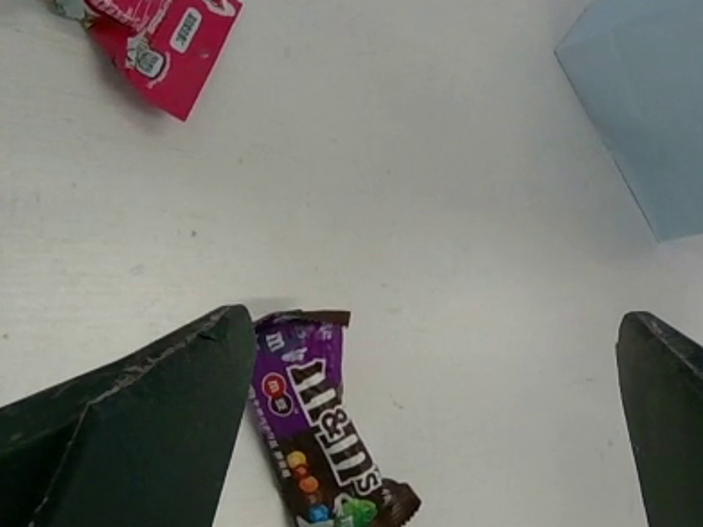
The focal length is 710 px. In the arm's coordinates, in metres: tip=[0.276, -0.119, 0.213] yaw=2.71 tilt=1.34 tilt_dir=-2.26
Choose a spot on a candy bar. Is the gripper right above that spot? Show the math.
Candy bar: pixel (328, 437)
Spot straight below the gripper: (71, 401)
Offset right in the image ≈ 0.102 m
Offset up in the image ≈ -0.009 m
Image right, in the arm's axes = (cos(yaw), sin(yaw)) = (cos(2.71), sin(2.71)) = (-0.908, 0.418)
Image up, in the arm's axes = (-sin(yaw), cos(yaw)) = (-0.418, -0.908)
Move = offset right × image right + offset up × image up = 0.102 × (-0.908, 0.418) + (-0.009) × (-0.418, -0.908) = (-0.089, 0.051) m
Goal = tip + move = (0.276, -0.119) + (-0.089, 0.051) = (0.187, -0.068) m
Length of the move = √((-0.089)² + 0.051²) = 0.103 m
Lined up (within 0.02 m)? 0.103 ≥ 0.02, so no
